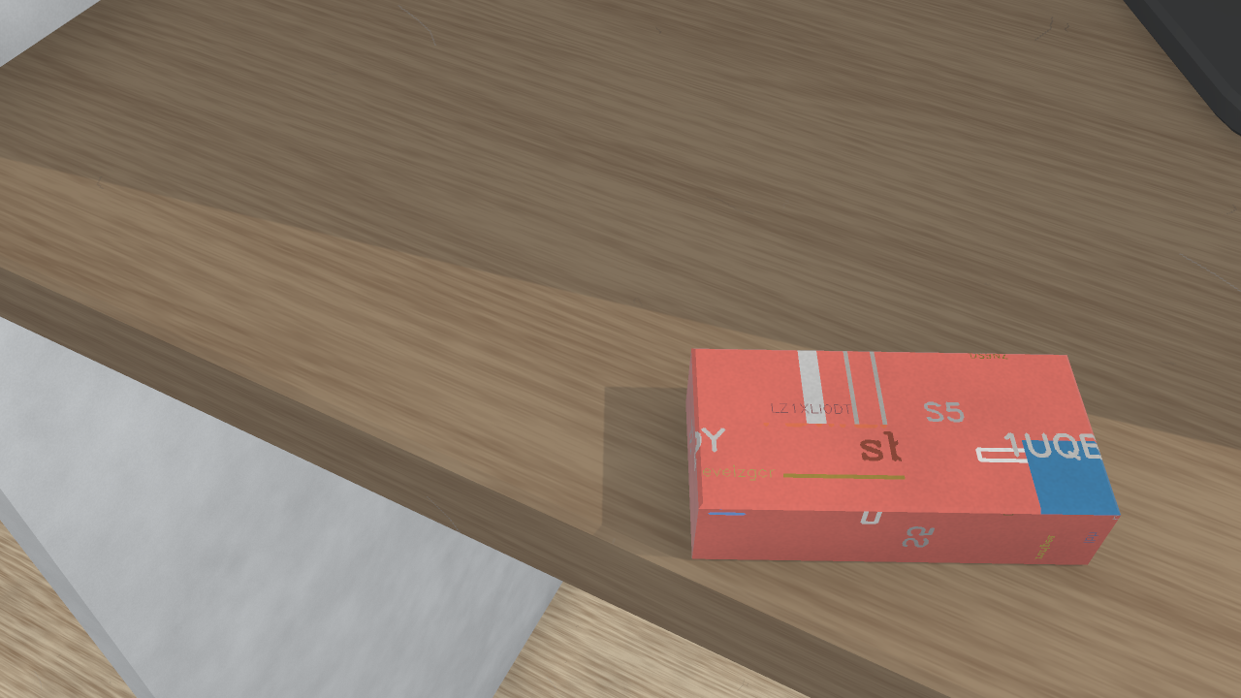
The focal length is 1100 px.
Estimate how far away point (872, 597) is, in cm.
21.9
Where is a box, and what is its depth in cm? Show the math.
Location: (892, 458)
Edge pixels: (688, 453), (1101, 460)
Size in pixels = sqrt((1101 - 688)^2 + (460 - 453)^2) = 413 px
True size: about 8.1 cm
Depth = focal length * true size / size in pixels = 1100 * 8.1 / 413 = 21.6 cm
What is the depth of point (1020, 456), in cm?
21.7
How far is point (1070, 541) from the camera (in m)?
0.22
